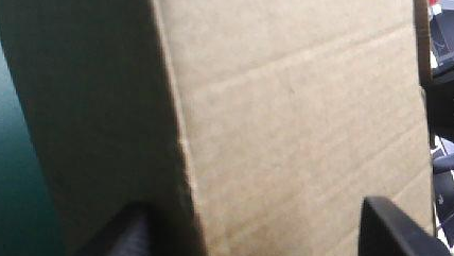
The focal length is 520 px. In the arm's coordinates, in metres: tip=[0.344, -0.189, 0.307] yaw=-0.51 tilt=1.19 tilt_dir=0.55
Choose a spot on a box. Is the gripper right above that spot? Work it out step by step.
Box: at (216, 67)
Going straight down, the gripper lands at: (257, 237)
Gap right in the image: about -0.029 m
Gap up in the image: about 0.025 m
Image right, in the arm's axes = (cos(yaw), sin(yaw)) = (cos(-0.51), sin(-0.51)) = (0.873, -0.488)
Image up, in the arm's axes = (-sin(yaw), cos(yaw)) = (0.488, 0.873)
Move = gap right * image right + gap up * image up = -0.029 * (0.873, -0.488) + 0.025 * (0.488, 0.873) = (-0.013, 0.036) m
Target = tip + move = (0.344, -0.189) + (-0.013, 0.036) = (0.331, -0.153) m
Length of the move = sqrt((-0.013)^2 + 0.036^2) = 0.038 m
Lined up (within 0.02 m)? 0.038 >= 0.02, so no
